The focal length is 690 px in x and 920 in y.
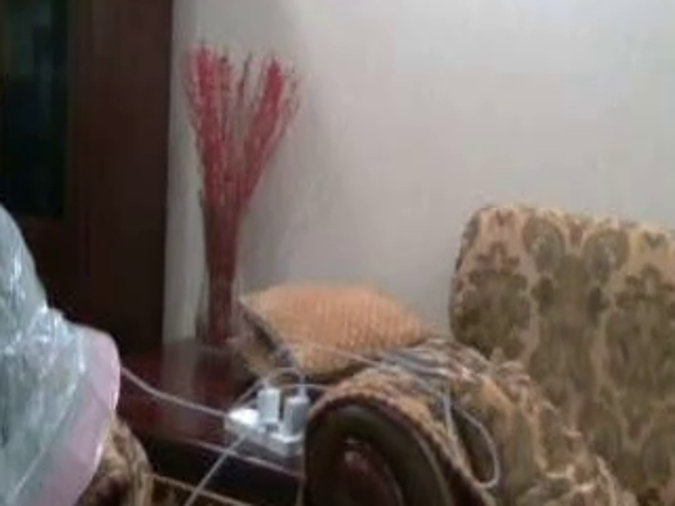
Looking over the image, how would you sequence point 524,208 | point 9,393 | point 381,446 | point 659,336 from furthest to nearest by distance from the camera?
point 524,208
point 659,336
point 381,446
point 9,393

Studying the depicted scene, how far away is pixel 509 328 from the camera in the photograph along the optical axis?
1.779m

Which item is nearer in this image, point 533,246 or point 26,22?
point 533,246

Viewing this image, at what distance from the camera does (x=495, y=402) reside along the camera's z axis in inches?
55.10

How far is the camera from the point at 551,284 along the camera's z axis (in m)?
1.763

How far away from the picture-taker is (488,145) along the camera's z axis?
2141 millimetres

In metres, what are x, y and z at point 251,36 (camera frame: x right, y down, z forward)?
(-0.307, -0.572, 2.474)

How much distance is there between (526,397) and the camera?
4.790 ft

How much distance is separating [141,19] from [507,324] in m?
1.495

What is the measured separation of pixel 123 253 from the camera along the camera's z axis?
7.923 ft

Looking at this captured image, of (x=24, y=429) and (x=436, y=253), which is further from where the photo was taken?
(x=436, y=253)

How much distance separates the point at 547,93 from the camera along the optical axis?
6.787 feet

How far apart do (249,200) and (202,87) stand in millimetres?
317

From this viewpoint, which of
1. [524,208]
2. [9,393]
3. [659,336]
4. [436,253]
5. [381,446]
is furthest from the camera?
[436,253]

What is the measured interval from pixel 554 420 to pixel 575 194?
2.369 feet

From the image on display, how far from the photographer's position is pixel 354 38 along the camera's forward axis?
7.599 ft

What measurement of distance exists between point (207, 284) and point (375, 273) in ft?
1.868

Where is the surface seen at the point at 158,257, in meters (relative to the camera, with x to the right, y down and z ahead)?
(-0.680, 0.016, 2.599)

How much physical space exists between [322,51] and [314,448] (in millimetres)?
1288

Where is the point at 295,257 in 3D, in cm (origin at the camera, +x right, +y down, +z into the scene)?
(-14.9, 1.5, 241.6)

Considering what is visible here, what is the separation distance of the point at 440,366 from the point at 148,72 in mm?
1472

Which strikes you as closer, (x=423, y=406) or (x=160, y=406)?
(x=423, y=406)

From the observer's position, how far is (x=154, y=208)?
2.553 m
